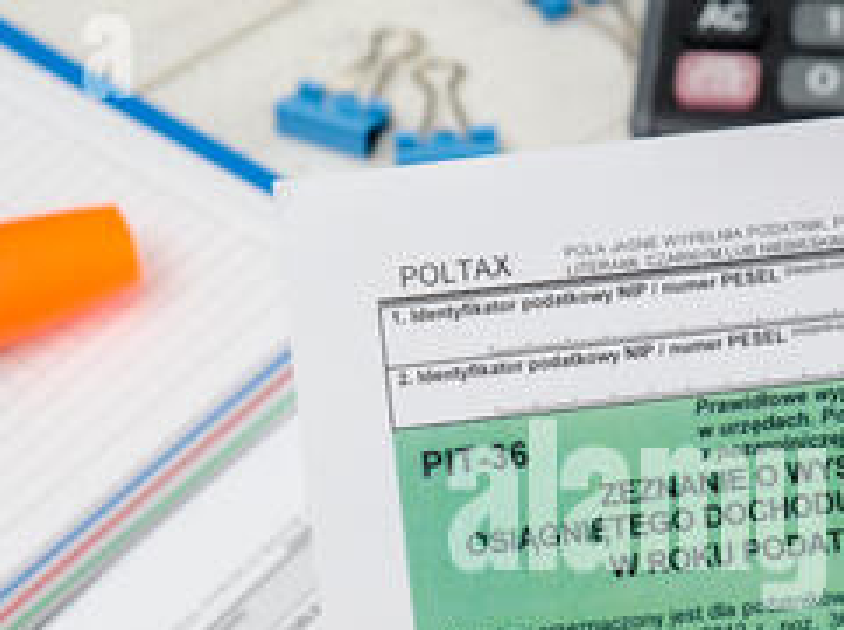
- What depth would a depth sensor at the camera report for the blue binder clip at (348, 103)? Answer in mm. No need to be exact. Tell me briefly.
- Roughly 433 mm from the viewpoint.
